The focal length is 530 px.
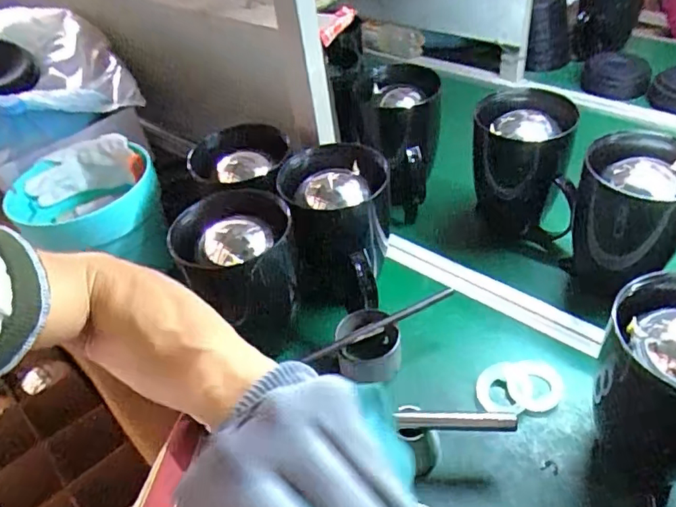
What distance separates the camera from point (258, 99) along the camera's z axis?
2.903 ft

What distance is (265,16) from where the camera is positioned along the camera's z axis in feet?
2.399

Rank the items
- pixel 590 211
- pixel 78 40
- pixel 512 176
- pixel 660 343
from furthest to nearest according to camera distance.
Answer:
pixel 78 40 → pixel 512 176 → pixel 590 211 → pixel 660 343

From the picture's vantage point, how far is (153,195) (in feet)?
2.482

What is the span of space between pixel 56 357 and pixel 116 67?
1.806 ft

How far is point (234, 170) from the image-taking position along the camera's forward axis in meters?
0.722

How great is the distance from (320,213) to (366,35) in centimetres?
88.9

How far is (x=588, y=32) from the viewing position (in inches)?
45.04

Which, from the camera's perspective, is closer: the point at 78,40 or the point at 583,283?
the point at 583,283

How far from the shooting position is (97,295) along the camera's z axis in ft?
1.177

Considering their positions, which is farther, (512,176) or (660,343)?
(512,176)

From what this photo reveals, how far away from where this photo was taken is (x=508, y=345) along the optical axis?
2.094ft

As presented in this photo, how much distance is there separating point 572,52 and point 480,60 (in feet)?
0.838

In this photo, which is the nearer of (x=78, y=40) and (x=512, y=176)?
(x=512, y=176)

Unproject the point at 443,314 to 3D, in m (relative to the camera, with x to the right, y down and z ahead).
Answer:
(0.139, 0.080, 0.691)

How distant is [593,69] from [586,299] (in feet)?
2.090

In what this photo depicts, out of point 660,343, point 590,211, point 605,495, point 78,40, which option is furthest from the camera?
point 78,40

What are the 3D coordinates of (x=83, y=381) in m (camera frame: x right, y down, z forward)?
(-0.482, 0.243, 1.027)

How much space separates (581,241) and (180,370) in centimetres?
52.9

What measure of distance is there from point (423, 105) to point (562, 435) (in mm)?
475

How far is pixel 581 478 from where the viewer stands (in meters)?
0.520

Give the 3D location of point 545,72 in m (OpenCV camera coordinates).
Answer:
(0.463, -0.402, 1.169)

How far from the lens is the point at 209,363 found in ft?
1.006
